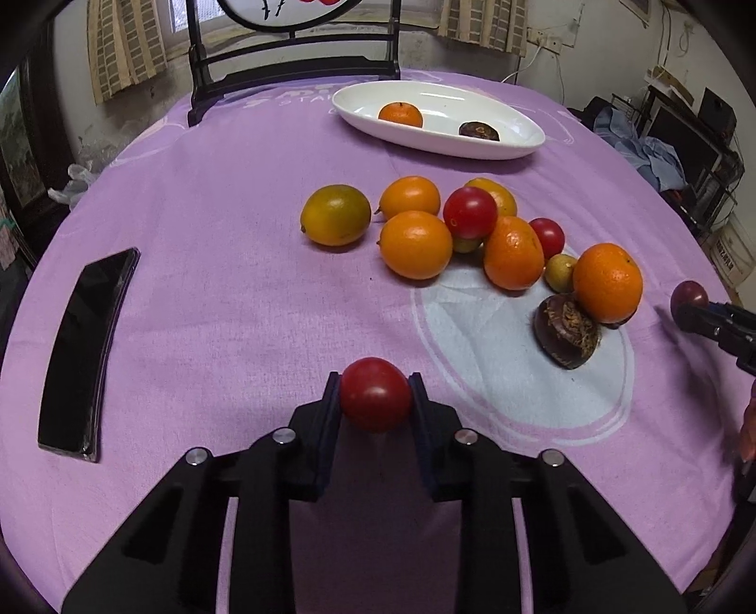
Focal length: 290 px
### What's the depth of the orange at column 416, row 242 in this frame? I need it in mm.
about 139 mm

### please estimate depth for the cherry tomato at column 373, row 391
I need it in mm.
about 103 mm

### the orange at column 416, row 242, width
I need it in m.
about 0.037 m

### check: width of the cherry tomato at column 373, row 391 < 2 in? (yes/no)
yes

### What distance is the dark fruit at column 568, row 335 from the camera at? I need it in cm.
about 12.3 cm

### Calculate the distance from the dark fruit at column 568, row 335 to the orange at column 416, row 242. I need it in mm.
about 92 mm

